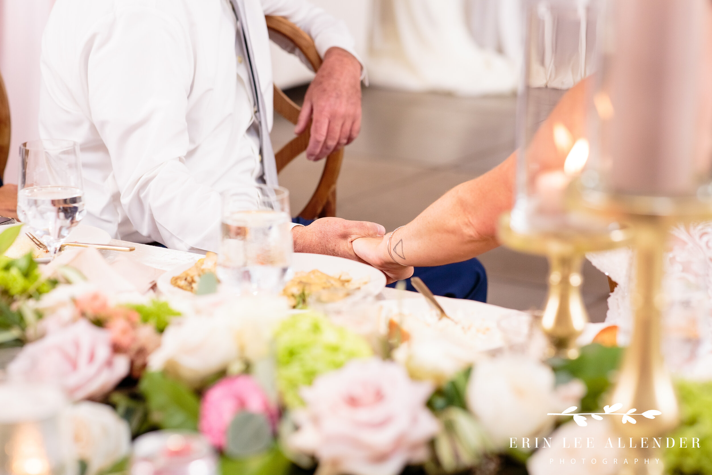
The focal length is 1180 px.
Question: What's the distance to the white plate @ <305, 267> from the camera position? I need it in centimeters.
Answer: 159.1 centimeters

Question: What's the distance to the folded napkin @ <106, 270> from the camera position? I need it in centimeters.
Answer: 139.5 centimeters

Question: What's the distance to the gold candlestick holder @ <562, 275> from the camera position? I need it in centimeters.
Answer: 104.8 centimeters

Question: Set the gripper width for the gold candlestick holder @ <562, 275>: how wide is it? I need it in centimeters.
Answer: 11.3 centimeters

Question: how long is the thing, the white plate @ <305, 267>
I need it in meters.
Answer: 0.298 meters

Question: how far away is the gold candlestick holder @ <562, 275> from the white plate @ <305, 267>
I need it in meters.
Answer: 0.600 meters

